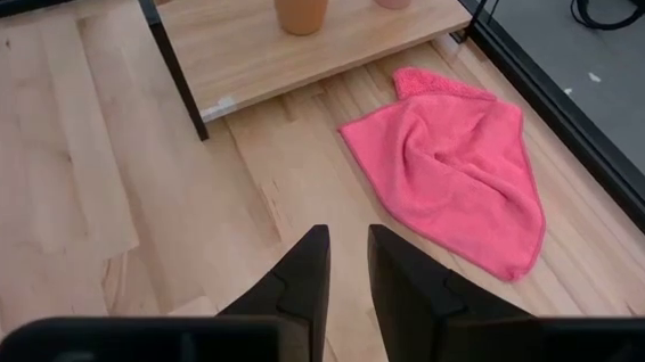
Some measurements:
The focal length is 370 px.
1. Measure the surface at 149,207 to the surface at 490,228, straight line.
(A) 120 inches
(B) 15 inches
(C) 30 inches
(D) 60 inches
(B)
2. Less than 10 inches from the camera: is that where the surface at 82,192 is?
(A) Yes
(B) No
(B)
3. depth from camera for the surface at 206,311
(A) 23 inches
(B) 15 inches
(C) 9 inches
(B)
